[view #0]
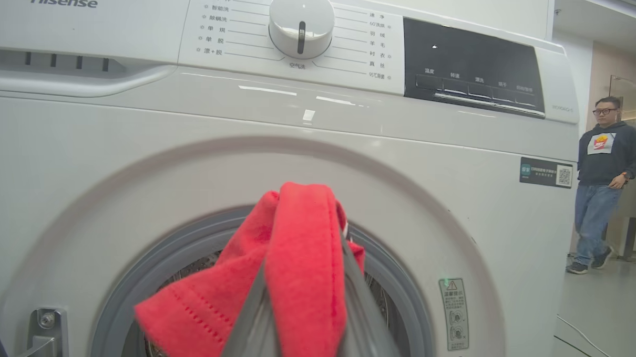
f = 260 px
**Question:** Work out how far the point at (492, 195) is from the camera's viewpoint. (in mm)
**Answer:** 224

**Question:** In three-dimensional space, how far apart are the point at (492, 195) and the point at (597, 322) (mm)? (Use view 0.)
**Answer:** 1919

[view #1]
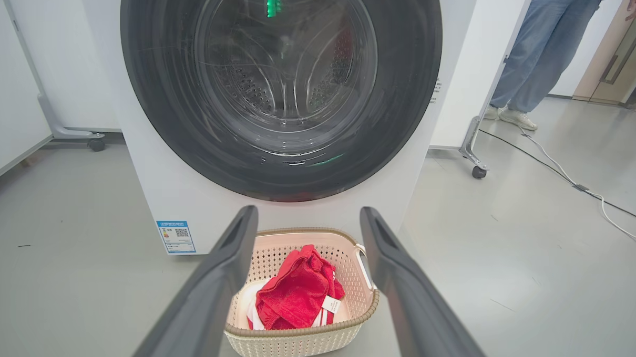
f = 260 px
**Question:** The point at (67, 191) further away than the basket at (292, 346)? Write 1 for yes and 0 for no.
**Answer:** 1

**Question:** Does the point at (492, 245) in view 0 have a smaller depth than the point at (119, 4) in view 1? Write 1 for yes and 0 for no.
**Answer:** 1

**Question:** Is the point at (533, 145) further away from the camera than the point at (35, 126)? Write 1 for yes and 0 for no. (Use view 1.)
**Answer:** 1

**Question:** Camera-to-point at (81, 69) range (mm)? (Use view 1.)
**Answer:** 903

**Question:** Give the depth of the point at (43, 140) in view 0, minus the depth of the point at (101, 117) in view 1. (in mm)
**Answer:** -830

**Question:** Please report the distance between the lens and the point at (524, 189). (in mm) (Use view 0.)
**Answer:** 228

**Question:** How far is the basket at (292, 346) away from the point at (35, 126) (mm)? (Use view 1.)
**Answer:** 1238

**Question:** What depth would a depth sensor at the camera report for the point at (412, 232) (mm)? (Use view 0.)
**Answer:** 229

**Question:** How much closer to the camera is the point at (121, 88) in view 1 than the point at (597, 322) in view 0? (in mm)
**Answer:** 899

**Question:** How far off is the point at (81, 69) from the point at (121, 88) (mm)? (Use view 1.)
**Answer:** 797

